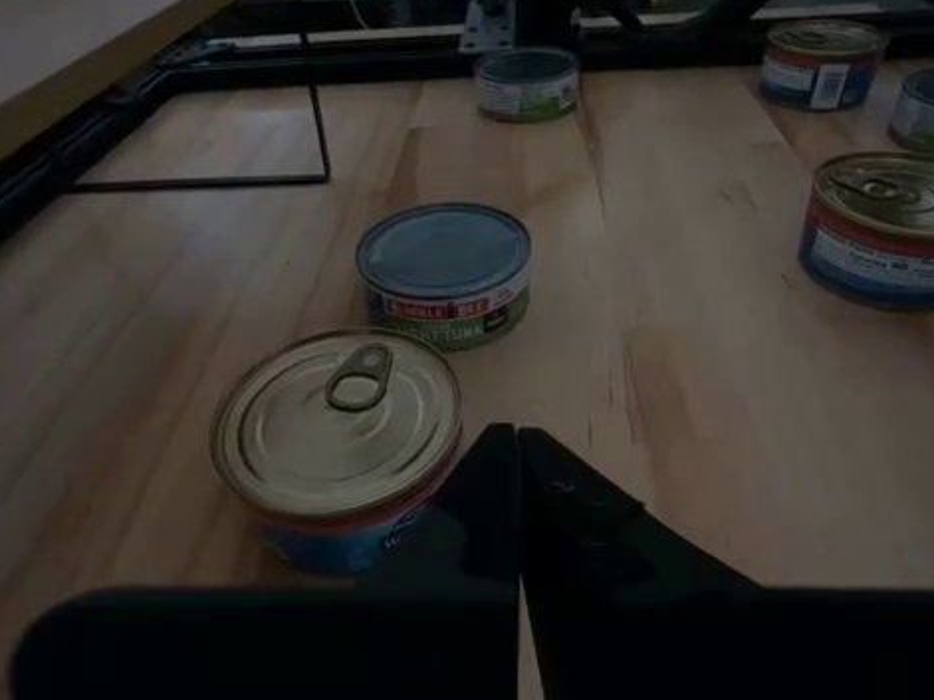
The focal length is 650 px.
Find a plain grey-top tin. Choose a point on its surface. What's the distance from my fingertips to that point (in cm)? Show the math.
Where the fingertips would meet: pixel (528, 461), depth ≈ 11.0 cm
Plain grey-top tin: pixel (524, 76), depth ≈ 50.0 cm
Forward = object depth − fingertip depth = 50.0 − 11.0 = 39.0 cm
Right of the fingertips ≈ 3.4 cm
Down from the fingertips ≈ -23.2 cm
Distance = √(forward² + right² + down²) = √(39.0² + 3.4² + (-23.2)²) = 45.5 cm
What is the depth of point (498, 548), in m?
0.065
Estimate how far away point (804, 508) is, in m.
0.227
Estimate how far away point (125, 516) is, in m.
0.244
